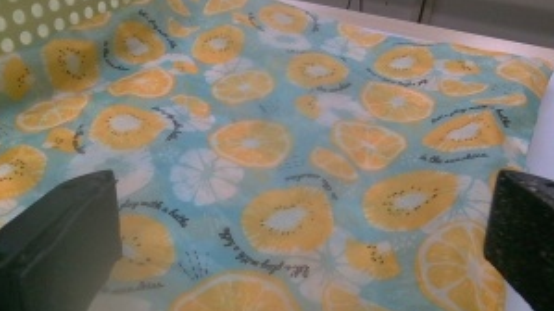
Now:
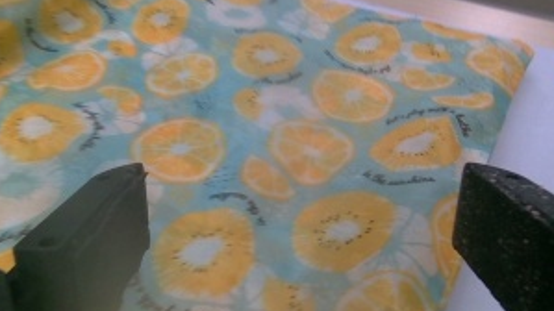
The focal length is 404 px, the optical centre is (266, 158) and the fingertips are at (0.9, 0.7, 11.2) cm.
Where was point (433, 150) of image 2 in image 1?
[481, 135]
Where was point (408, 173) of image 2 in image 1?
[462, 152]
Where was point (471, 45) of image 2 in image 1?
[498, 60]
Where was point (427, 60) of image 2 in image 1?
[459, 73]
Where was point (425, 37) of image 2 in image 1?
[455, 56]
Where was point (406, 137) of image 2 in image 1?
[453, 129]
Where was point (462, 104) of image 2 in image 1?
[499, 103]
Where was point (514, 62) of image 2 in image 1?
[538, 73]
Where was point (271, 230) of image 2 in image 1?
[344, 203]
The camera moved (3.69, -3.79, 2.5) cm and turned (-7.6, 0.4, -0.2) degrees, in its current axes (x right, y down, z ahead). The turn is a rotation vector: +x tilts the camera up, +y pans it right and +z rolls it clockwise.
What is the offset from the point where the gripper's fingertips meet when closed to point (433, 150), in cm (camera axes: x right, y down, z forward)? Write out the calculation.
Match in image 1: (481, 135)
Lens distortion: small
With the camera's turn undone = (481, 135) rotated by (7.6, -0.4, 0.2) degrees = (481, 81)
Parallax in y = 81 − 150 = -69 px
Pixels from centre = 81 − 158 = -77 px
Depth = (focal length × move down − pixels from centre × move ahead) / parallax = (404 × (-3.79) − (-77) × 2.5) / (-69) = (-1531.16 − (-192.5)) / (-69) = -1338.66 / (-69) = 19.4 cm
Right of the camera = (x − centre x) × depth / focal length = (433 − 266) × 19.4 / 404 = 8.0 cm
Down from the camera = (y − centre y) × depth / focal length = (150 − 158) × 19.4 / 404 = -0.4 cm
Offset = (right, down, depth) − fingertips = (8.0, -0.4, 19.4) − (0.9, 0.7, 11.2) = (7.1, -1.1, 8.2) cm
If I closed now, would that point be between the fingertips? no
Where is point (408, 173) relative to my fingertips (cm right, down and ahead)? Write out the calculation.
Match in image 1: (462, 152)
Lens distortion: small
With the camera's turn undone = (462, 152) rotated by (7.6, -0.4, 0.2) degrees = (461, 99)
Parallax in y = 99 − 173 = -74 px
Pixels from centre = 99 − 158 = -59 px
Depth = (focal length × move down − pixels from centre × move ahead) / parallax = (404 × (-3.79) − (-59) × 2.5) / (-74) = (-1531.16 − (-147.5)) / (-74) = -1383.66 / (-74) = 18.7 cm
Right of the camera = (x − centre x) × depth / focal length = (408 − 266) × 18.7 / 404 = 6.6 cm
Down from the camera = (y − centre y) × depth / focal length = (173 − 158) × 18.7 / 404 = 0.7 cm
Offset = (right, down, depth) − fingertips = (6.6, 0.7, 18.7) − (0.9, 0.7, 11.2) = (5.7, 0.0, 7.5) cm
If I closed now, would that point be between the fingertips? no
